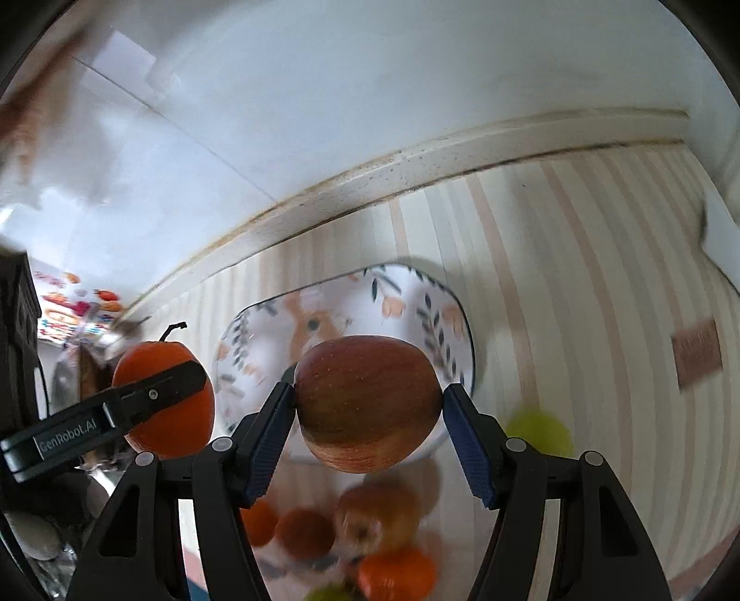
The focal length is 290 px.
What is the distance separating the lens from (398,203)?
0.28 m

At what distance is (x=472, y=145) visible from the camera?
0.728 ft

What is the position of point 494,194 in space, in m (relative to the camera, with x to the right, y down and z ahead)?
(0.120, -0.112, 0.235)

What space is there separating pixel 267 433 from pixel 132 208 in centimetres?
32.8

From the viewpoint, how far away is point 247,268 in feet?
1.16

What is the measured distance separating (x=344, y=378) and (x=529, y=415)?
158 millimetres

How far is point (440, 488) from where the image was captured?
7.61 inches

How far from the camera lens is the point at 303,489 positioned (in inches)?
9.57

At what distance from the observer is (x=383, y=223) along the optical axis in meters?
0.28

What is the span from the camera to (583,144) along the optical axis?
19.6 centimetres

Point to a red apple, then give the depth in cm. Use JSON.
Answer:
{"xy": [367, 401], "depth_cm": 9.5}

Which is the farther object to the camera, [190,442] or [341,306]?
[341,306]

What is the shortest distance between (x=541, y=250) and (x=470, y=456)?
0.651ft

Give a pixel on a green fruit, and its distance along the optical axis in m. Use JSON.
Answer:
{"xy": [539, 432], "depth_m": 0.163}

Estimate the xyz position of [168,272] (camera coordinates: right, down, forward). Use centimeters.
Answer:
(-32.5, -6.7, 38.1)

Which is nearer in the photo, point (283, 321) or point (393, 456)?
point (393, 456)

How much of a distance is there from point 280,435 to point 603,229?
11.11 inches

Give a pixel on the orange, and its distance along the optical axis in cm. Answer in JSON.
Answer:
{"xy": [162, 365], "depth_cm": 12.7}

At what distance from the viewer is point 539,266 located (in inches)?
8.02

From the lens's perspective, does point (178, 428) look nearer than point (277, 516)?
Yes
